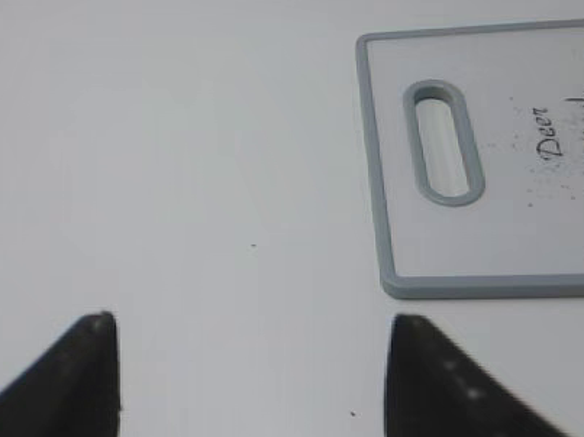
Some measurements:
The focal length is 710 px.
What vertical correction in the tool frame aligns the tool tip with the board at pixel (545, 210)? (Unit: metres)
The TCP, moving up or down in the gripper's frame to center on the board at pixel (545, 210), needs to go 0.091 metres down.

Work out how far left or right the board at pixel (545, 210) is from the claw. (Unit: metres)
For the board at pixel (545, 210): 0.174 metres to the right.

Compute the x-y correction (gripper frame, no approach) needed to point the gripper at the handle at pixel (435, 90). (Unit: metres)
In the end effector's frame, pointing the fingers straight at the handle at pixel (435, 90) calls for a shift of 0.131 metres to the right and 0.043 metres down.

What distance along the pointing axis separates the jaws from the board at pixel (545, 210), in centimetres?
Close to 28.3 centimetres.

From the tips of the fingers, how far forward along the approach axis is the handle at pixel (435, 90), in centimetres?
38.2 centimetres from the fingertips.

